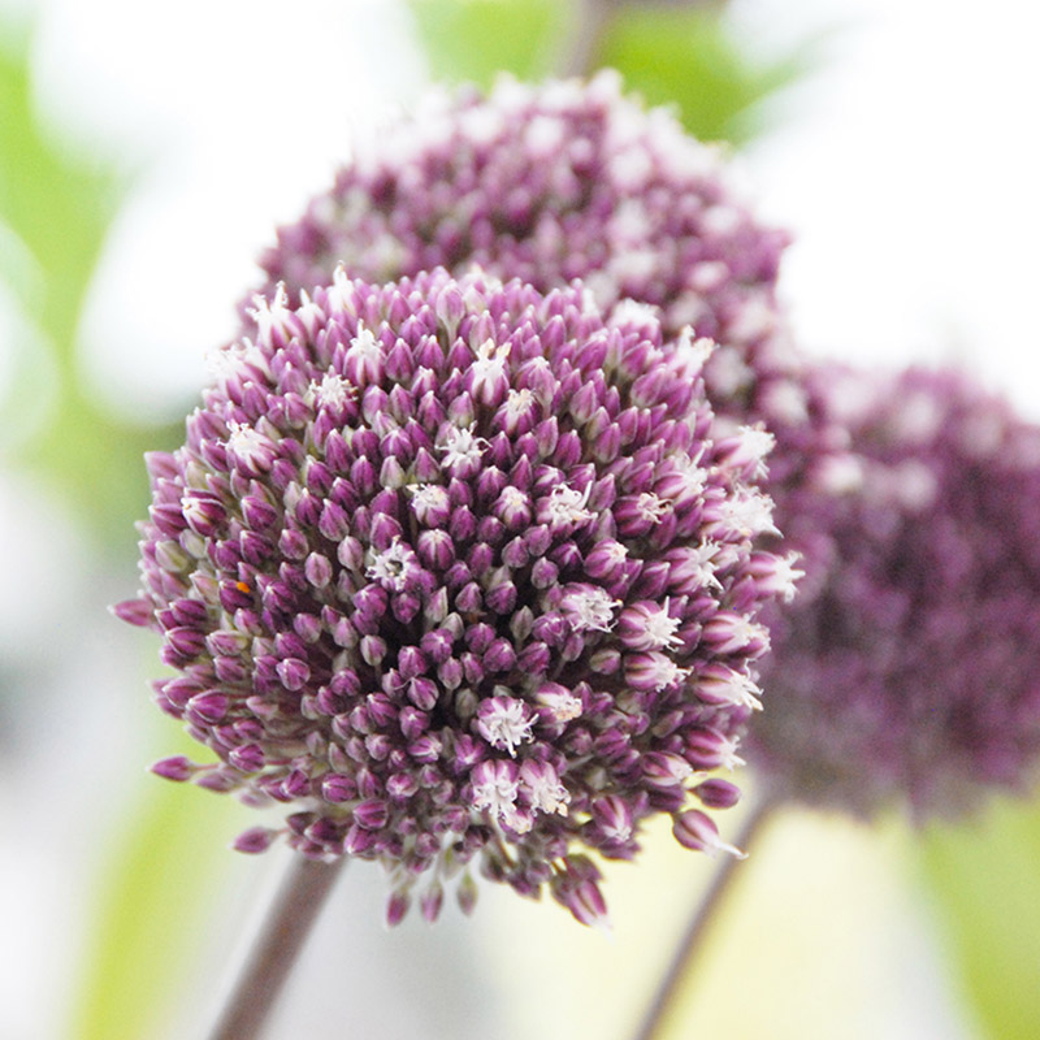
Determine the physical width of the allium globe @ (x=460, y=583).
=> 60 millimetres
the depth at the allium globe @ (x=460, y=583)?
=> 150 millimetres
